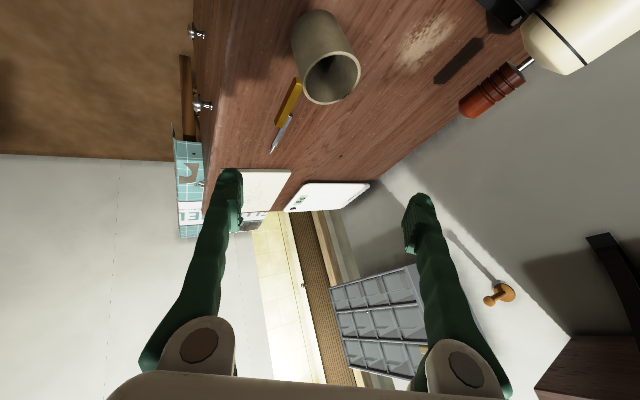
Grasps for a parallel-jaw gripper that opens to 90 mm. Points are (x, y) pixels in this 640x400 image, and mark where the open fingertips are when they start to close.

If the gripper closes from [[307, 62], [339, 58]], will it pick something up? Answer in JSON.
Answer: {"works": false, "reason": "too_narrow"}

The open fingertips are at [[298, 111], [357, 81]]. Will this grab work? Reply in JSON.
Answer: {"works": false, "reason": "slips"}

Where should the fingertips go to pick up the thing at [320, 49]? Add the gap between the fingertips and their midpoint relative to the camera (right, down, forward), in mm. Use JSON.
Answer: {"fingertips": [[290, 78], [360, 40]], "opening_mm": 81, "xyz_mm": [4, -145, 236]}

